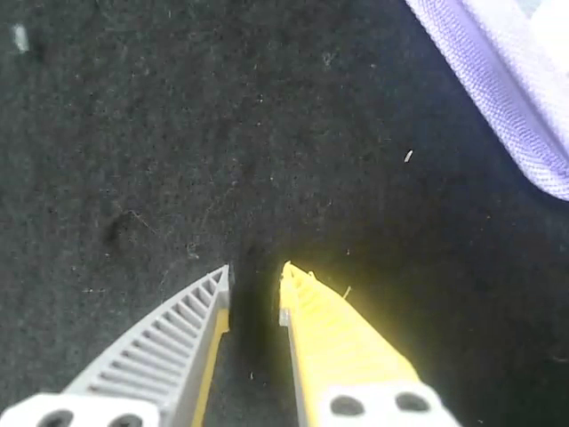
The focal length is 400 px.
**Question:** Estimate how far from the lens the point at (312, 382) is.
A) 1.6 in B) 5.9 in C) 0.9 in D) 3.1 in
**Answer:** D

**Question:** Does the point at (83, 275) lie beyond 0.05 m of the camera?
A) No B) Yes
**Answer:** B

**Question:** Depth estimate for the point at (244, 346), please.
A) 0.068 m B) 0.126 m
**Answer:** B

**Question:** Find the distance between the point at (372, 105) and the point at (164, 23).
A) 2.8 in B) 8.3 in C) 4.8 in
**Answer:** A

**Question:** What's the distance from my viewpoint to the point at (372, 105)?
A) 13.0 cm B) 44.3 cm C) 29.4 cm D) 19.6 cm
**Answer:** A

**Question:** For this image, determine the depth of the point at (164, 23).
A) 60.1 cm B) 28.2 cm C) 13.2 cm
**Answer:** C

